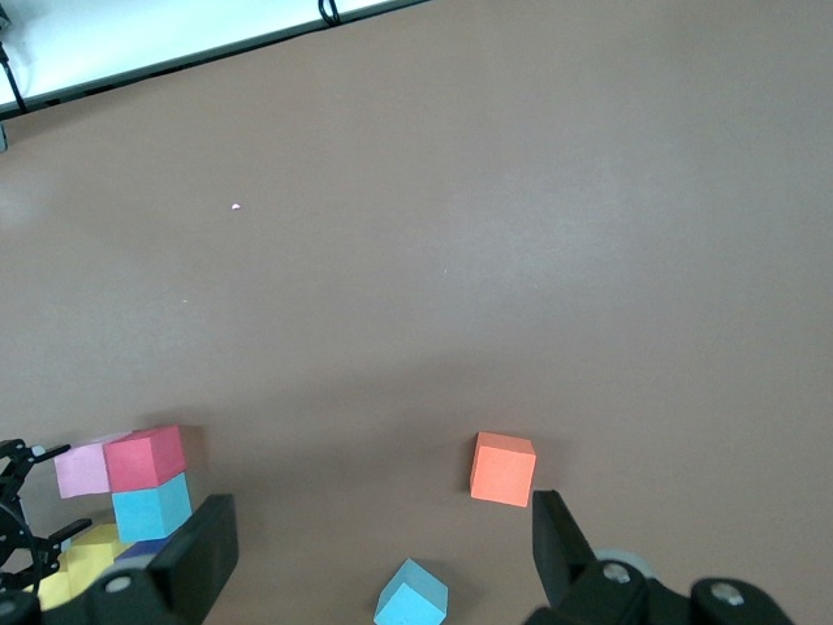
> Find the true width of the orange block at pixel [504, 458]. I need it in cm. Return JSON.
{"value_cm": 6.4}
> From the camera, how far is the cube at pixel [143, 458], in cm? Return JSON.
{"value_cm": 58.4}
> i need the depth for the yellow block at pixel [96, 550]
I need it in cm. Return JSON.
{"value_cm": 60.5}
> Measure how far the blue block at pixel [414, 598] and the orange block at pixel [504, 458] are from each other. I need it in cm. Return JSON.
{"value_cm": 19.0}
